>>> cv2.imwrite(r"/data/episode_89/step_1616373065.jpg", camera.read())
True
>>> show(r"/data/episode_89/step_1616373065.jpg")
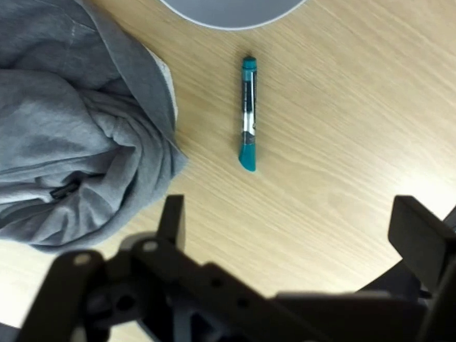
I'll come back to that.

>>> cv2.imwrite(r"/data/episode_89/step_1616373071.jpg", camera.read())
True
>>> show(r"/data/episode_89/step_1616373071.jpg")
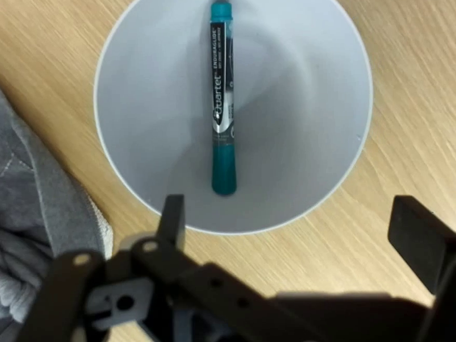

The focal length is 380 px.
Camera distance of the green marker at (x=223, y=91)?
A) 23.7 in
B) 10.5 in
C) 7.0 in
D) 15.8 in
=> B
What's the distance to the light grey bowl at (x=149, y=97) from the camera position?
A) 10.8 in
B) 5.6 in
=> A
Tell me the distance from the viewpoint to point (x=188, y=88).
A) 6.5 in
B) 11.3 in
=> B
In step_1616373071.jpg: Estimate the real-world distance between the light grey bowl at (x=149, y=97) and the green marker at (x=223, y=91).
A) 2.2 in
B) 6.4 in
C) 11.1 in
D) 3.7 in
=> A
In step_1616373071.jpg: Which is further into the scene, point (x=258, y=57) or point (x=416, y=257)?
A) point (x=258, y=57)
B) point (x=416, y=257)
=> A
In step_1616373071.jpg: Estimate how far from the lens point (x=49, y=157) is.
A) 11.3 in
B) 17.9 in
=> A
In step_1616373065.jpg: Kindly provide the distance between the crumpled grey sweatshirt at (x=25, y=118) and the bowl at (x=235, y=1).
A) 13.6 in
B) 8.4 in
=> B
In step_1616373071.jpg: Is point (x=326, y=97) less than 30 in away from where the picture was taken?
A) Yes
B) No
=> A
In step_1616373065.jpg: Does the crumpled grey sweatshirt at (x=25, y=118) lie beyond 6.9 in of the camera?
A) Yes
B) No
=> A
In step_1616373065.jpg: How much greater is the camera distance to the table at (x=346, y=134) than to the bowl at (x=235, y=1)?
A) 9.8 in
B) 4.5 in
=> B
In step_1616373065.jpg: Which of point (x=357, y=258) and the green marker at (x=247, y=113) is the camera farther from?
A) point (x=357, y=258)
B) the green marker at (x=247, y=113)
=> A
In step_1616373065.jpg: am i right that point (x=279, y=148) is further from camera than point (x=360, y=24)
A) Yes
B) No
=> A
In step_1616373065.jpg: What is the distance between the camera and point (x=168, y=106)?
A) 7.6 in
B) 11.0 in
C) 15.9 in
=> C
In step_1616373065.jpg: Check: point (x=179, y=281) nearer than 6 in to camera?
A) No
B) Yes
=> B
